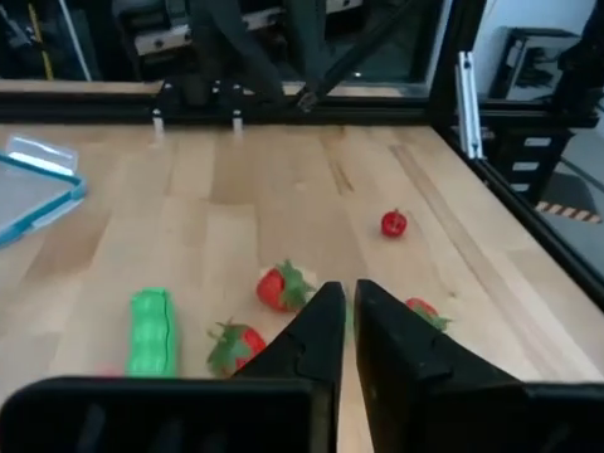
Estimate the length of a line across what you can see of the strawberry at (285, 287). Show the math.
Real size ≈ 3.5 cm
Endpoints: (268, 305), (301, 272)
Apparent size = √((301 − 268)² + (305 − 272)²) = 47 px
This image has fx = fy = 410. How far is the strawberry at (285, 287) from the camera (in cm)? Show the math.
Distance from the camera = focal length × real size / apparent size = 410 × 3.5 / 47 = 30.5 cm
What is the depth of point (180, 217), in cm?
40.0
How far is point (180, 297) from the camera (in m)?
0.317
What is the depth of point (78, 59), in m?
0.800
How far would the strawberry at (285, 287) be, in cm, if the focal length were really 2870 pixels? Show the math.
Distance from the camera = focal length × real size / apparent size = 2870 × 3.5 / 47 = 213.7 cm
